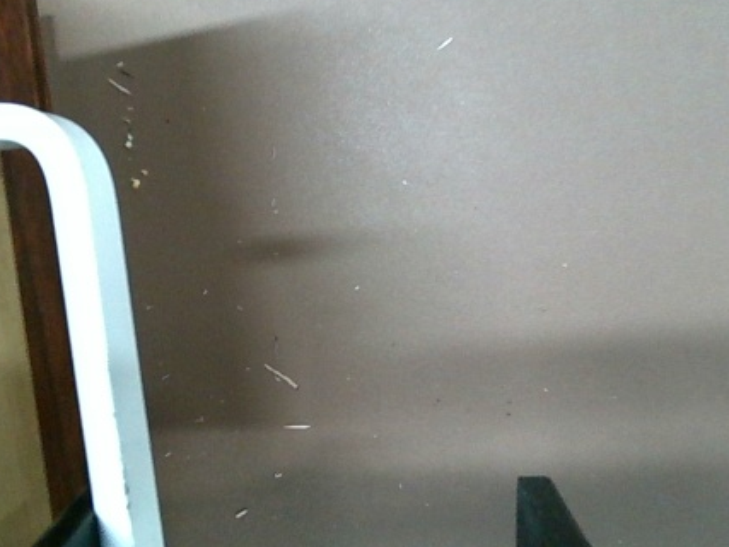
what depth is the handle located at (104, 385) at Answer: The camera is 12.4 cm from the handle located at (104, 385).
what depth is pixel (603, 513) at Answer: The camera is 26.0 cm from pixel (603, 513).
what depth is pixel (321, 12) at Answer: The camera is 26.3 cm from pixel (321, 12).
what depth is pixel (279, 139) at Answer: The camera is 27.1 cm from pixel (279, 139).
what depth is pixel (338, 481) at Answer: The camera is 28.1 cm from pixel (338, 481).
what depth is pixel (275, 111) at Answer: The camera is 27.1 cm from pixel (275, 111).
